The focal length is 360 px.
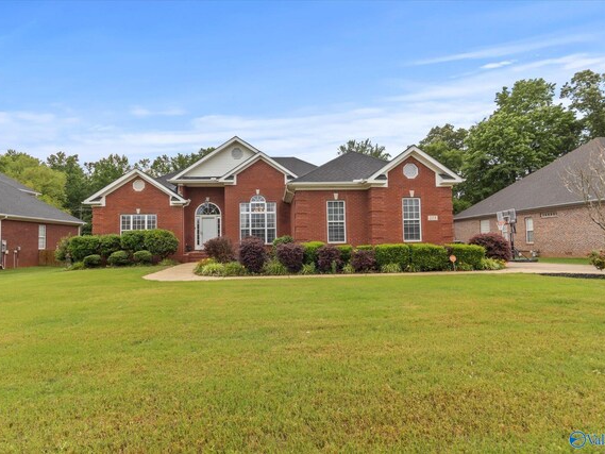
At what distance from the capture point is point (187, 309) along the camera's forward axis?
766 cm

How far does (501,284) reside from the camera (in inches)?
420

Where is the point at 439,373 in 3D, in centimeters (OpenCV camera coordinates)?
(152, 163, 409)

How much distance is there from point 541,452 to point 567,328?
4.05 metres

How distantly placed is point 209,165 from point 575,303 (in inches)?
816

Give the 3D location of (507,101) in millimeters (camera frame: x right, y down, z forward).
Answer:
(22326, -13673, 40258)

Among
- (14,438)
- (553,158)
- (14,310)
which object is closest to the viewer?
(14,438)

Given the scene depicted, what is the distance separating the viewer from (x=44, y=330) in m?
6.20

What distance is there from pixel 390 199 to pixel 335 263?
597 cm

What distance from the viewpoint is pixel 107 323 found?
6581mm

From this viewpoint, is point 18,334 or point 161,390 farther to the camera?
point 18,334

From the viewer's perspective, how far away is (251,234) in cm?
2180

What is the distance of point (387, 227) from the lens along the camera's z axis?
18.9 meters

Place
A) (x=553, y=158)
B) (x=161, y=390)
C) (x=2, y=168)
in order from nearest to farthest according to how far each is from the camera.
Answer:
(x=161, y=390), (x=553, y=158), (x=2, y=168)

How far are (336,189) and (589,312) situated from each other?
13414 millimetres

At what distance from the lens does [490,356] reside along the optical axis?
463 centimetres

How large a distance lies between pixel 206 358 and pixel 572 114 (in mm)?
42590

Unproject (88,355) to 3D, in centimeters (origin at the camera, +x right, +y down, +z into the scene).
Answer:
(-288, 173, 484)

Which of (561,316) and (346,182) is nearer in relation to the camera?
(561,316)

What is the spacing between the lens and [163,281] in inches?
500

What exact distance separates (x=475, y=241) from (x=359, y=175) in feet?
21.4

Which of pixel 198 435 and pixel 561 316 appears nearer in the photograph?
pixel 198 435

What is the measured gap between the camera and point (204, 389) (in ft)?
12.3
